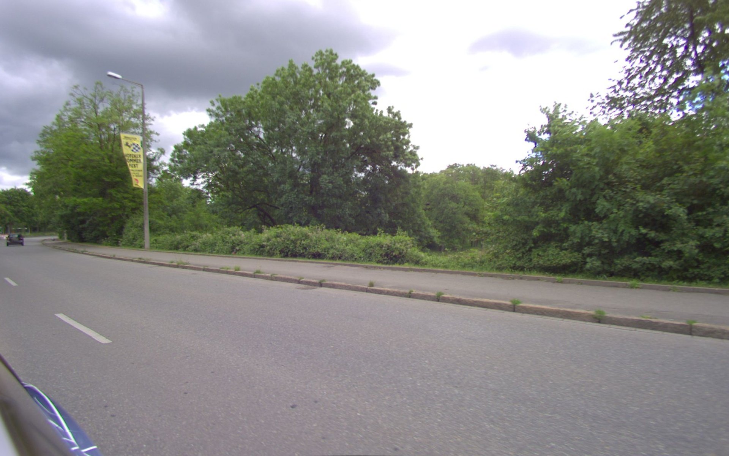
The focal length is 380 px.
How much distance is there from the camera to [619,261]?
28.1ft

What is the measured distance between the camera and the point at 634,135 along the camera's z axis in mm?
8431

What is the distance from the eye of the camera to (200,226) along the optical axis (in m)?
52.4

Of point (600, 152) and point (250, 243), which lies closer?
point (600, 152)

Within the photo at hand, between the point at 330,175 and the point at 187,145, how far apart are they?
16.1 meters

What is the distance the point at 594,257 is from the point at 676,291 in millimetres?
2524

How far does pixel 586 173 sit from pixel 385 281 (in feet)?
17.2

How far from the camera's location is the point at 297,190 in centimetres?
2644

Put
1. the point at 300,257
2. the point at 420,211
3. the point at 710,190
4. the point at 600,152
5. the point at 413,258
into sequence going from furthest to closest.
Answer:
the point at 420,211, the point at 300,257, the point at 413,258, the point at 600,152, the point at 710,190

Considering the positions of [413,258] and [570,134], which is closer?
[570,134]

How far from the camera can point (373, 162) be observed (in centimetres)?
2942

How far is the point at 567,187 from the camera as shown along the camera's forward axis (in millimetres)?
8947

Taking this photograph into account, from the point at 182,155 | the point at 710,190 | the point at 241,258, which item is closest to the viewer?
the point at 710,190

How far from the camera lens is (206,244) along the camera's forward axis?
73.1 ft

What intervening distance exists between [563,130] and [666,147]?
6.78ft

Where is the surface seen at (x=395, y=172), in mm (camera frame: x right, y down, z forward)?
(2694, -3887, 27878)

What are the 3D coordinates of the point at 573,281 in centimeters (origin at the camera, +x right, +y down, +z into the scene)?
(453, 111, 798)

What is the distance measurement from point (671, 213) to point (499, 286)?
3958mm

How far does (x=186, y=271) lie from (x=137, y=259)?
7046 millimetres

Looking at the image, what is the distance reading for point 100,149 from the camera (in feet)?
113

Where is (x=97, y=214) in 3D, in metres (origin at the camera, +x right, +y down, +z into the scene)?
(-27.46, -1.29, 39.74)

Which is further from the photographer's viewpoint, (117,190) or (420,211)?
(117,190)

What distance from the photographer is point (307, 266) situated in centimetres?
1236
